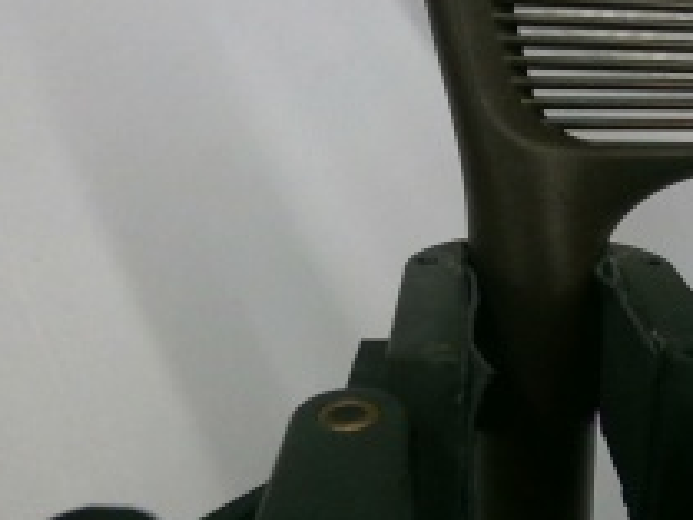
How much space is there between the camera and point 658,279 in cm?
8.5

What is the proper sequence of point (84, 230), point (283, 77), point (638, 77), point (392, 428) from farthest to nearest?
point (283, 77), point (84, 230), point (638, 77), point (392, 428)

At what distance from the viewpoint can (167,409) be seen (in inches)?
7.57

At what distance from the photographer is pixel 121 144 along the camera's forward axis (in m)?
0.22

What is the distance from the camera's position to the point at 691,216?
21.3 cm

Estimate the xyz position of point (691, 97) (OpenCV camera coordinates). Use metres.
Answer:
(0.045, -0.021, 0.087)

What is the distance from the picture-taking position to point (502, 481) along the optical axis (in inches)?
3.61

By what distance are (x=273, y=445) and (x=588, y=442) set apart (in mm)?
111

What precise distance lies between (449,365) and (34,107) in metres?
0.19

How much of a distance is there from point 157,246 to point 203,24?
0.257ft

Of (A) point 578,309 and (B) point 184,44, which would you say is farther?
(B) point 184,44

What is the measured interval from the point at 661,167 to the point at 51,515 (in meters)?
0.16

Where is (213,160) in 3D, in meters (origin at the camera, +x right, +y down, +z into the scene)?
(-0.037, -0.029, 0.221)

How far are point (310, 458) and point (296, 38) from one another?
0.20 m

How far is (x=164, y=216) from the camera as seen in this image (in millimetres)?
214

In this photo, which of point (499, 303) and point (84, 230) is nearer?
point (499, 303)

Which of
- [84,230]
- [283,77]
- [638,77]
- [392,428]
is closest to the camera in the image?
[392,428]

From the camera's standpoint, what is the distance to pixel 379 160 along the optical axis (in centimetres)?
22.1

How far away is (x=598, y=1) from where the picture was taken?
0.09 m

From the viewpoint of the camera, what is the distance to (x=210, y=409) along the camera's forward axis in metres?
0.19

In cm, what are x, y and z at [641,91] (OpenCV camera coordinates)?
(3.8, -2.2, 8.8)

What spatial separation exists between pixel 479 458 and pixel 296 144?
148mm

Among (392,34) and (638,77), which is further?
(392,34)
